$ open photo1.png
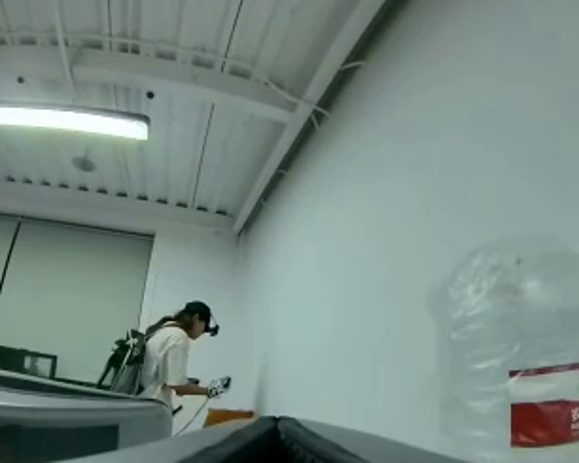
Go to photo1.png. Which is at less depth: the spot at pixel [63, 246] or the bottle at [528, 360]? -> The bottle at [528, 360]
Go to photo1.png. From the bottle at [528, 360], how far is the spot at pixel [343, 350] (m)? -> Approx. 0.93 meters
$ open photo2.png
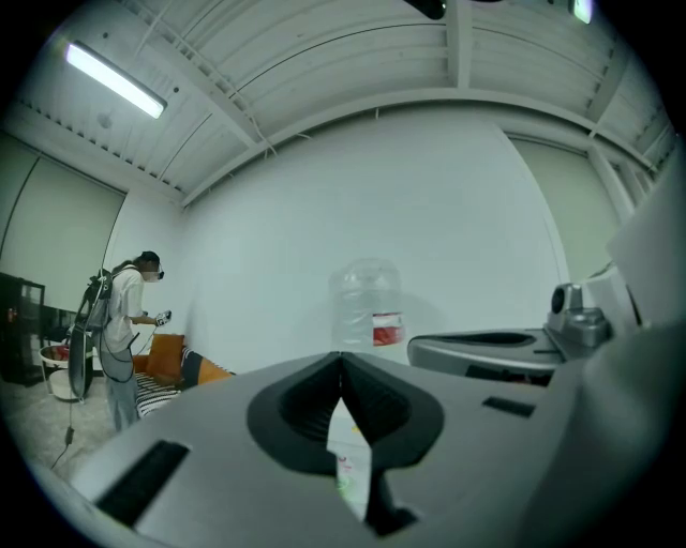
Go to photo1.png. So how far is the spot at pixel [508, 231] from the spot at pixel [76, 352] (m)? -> Approx. 3.52 meters
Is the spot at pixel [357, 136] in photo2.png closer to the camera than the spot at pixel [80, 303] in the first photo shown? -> Yes
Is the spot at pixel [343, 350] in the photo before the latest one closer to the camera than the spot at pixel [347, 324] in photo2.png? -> No
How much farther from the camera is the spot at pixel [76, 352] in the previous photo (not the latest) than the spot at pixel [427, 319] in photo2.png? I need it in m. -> 1.72 meters
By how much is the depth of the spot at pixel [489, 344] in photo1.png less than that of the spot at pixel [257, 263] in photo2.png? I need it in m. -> 0.78 meters
